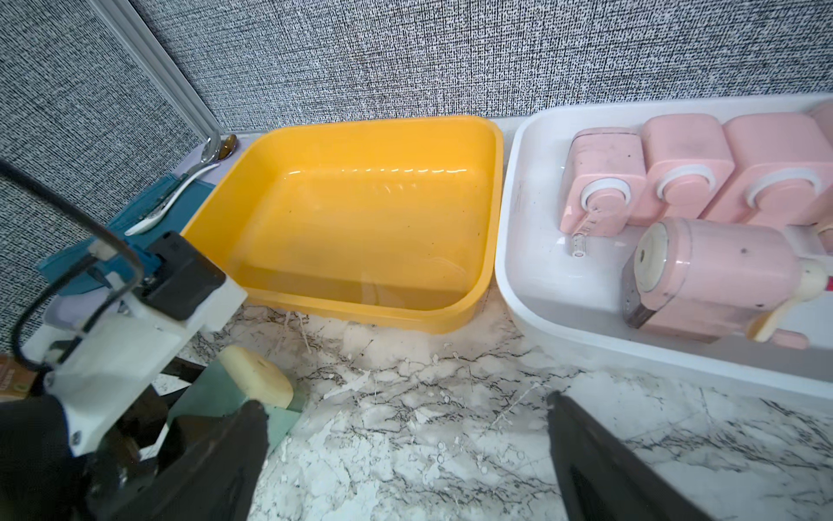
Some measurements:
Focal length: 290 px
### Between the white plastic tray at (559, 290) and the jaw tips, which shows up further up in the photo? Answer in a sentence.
The white plastic tray at (559, 290) is further up in the photo.

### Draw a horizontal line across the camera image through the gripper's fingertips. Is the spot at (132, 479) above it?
No.

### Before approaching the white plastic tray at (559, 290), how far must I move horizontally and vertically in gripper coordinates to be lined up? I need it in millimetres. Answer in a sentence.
The sideways and vertical offset from the gripper's axis to the white plastic tray at (559, 290) is 146 millimeters to the right and 67 millimeters down.

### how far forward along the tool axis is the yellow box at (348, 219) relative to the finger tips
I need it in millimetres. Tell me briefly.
Close to 320 millimeters.

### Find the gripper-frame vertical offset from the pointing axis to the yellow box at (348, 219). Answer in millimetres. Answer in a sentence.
For the arm to point straight at the yellow box at (348, 219), its up/down shift in gripper coordinates is 56 millimeters down.

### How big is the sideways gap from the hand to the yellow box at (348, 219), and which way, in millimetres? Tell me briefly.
Maybe 83 millimeters to the left.

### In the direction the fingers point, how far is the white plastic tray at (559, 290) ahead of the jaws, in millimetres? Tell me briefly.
About 174 millimeters along the axis.

